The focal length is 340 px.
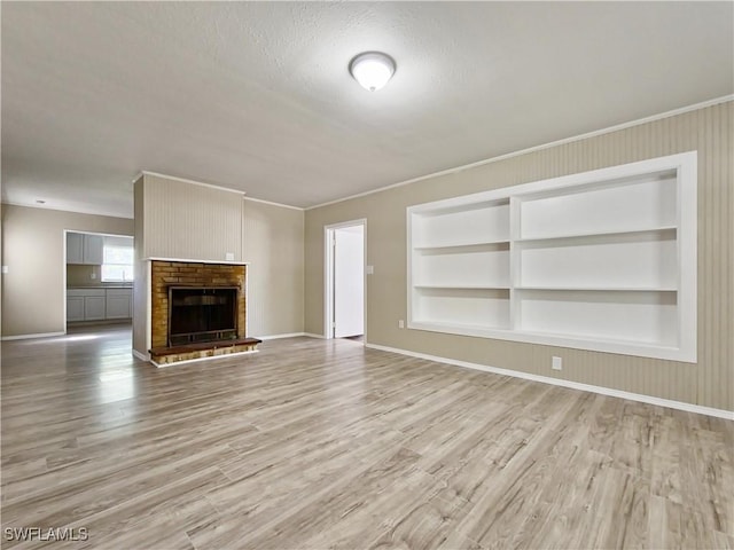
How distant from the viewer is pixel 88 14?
6.15 ft

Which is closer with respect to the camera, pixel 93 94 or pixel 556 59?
pixel 556 59

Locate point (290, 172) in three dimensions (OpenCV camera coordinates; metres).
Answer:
(-1.04, -1.39, 4.60)

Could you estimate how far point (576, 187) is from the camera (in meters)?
3.55

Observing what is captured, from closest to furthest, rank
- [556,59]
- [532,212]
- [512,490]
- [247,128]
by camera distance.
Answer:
[512,490], [556,59], [247,128], [532,212]

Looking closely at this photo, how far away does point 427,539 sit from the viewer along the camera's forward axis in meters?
1.43

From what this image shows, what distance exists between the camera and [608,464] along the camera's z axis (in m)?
2.02

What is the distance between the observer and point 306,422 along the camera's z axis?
8.51ft

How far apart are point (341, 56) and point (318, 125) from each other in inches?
40.5

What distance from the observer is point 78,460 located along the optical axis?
6.69 feet

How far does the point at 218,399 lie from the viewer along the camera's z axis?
3098 millimetres

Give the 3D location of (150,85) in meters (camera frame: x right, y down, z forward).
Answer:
(-1.63, -1.43, 2.55)

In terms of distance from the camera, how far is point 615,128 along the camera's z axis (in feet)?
10.6

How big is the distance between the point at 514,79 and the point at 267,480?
3080 mm

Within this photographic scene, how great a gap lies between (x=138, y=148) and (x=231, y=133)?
1.22 metres

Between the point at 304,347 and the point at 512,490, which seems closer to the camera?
the point at 512,490

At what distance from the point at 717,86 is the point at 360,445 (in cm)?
372

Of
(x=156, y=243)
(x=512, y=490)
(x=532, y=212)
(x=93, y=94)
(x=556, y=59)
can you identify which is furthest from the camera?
(x=156, y=243)

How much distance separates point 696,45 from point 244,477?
3736 mm

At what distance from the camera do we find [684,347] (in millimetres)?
2877

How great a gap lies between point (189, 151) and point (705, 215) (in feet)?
16.5

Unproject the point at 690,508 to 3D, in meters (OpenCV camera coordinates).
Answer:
(1.56, 1.12, 1.63)

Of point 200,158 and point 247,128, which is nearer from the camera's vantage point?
point 247,128
